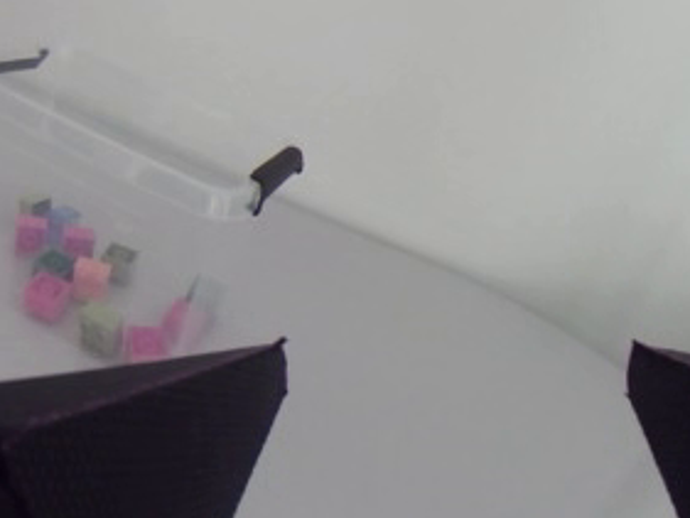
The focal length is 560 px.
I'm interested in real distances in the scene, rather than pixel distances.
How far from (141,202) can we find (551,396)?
49.6 centimetres

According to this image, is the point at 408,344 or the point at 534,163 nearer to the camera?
the point at 408,344

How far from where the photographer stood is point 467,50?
2.392 feet

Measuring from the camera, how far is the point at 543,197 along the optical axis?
2.618 feet

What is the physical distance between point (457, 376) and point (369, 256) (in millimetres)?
255

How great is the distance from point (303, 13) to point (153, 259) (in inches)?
20.68

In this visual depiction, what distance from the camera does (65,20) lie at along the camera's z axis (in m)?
0.783

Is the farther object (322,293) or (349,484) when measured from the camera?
(322,293)

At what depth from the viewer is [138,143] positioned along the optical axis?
49.3 centimetres

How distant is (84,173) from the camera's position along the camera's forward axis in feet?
1.046

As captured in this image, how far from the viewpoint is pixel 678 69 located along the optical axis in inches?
27.20

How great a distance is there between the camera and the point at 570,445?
1.712 ft

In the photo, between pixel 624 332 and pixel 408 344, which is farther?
pixel 624 332

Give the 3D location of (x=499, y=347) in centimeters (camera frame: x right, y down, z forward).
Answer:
(19.0, 11.3, 67.5)

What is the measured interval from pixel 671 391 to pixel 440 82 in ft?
2.408

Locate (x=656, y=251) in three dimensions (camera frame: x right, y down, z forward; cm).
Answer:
(50.3, -0.6, 80.8)

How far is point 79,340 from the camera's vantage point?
41.6cm
